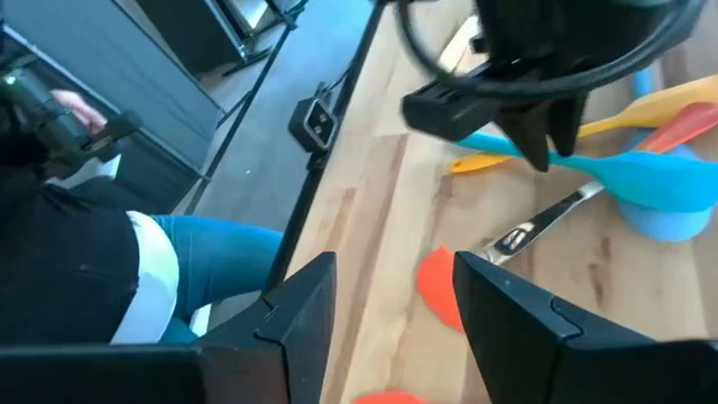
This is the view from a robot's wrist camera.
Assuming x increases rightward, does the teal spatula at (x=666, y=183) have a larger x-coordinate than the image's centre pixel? yes
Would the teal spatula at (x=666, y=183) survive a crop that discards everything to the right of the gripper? no
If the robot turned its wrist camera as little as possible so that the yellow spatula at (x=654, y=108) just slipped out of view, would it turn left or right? left
